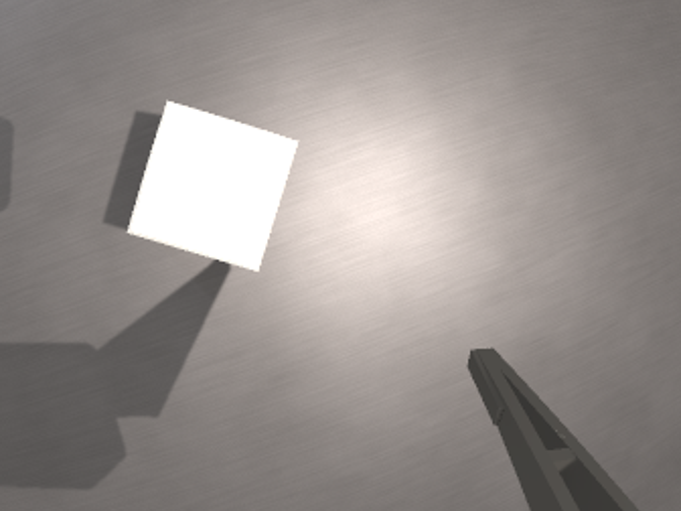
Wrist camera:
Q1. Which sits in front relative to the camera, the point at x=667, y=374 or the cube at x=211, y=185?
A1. cube at x=211, y=185

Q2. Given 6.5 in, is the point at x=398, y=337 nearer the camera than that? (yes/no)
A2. no

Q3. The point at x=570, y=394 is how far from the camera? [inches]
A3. 10.8

